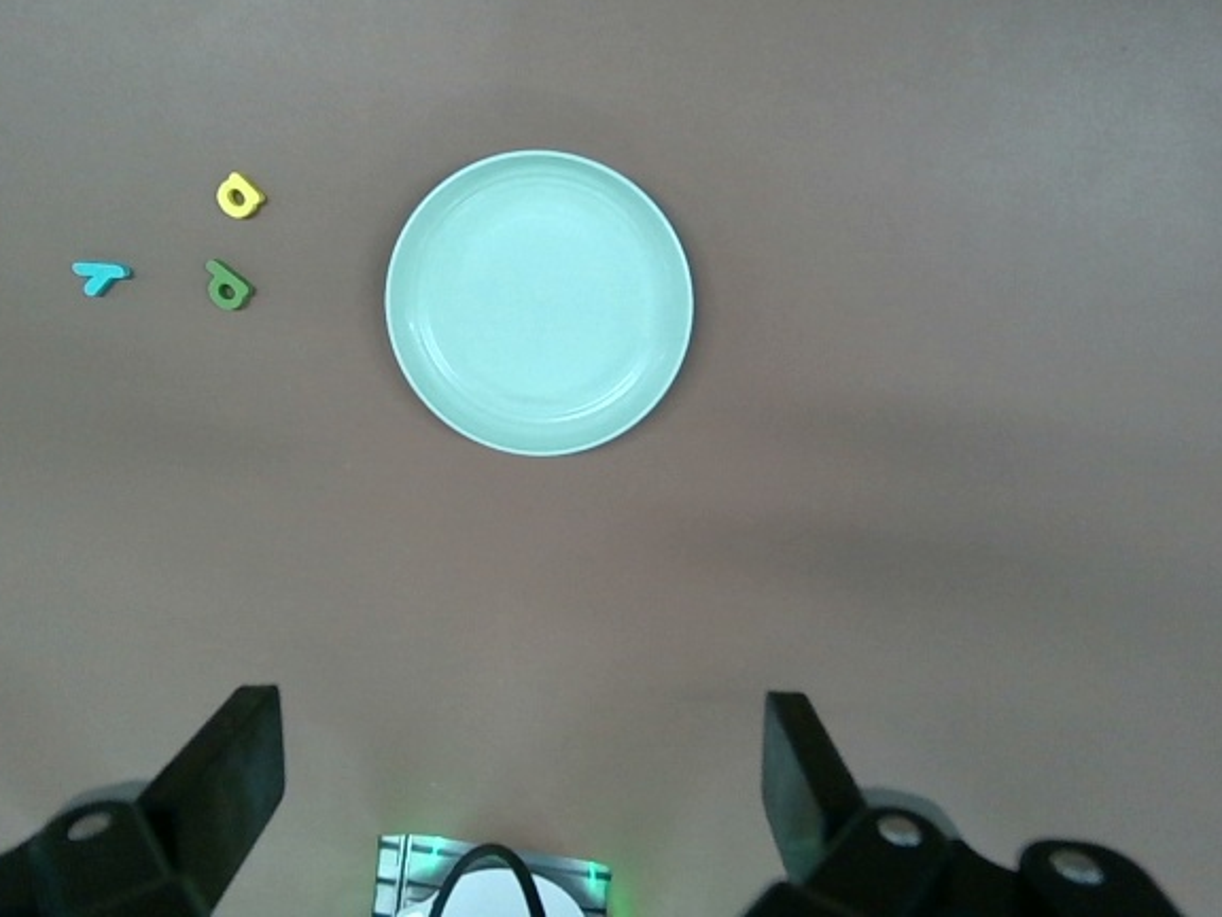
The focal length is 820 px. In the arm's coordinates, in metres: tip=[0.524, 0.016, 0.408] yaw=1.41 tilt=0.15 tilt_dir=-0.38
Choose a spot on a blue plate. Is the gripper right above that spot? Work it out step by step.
Blue plate: pixel (539, 281)
Spot straight below the gripper: (581, 345)
Offset right in the picture ≈ -0.027 m
Offset up in the picture ≈ 0.043 m
Picture right, in the arm's axes = (cos(yaw), sin(yaw)) = (cos(1.41), sin(1.41)) = (0.160, 0.987)
Picture up, in the arm's axes = (-sin(yaw), cos(yaw)) = (-0.987, 0.160)
Move = offset right × picture right + offset up × picture up = -0.027 × (0.160, 0.987) + 0.043 × (-0.987, 0.160) = (-0.047, -0.020) m
Target = tip + move = (0.524, 0.016) + (-0.047, -0.020) = (0.477, -0.004) m
Distance to move = √((-0.047)² + (-0.020)²) = 0.051 m
Lined up (within 0.02 m)? 0.051 ≥ 0.02, so no
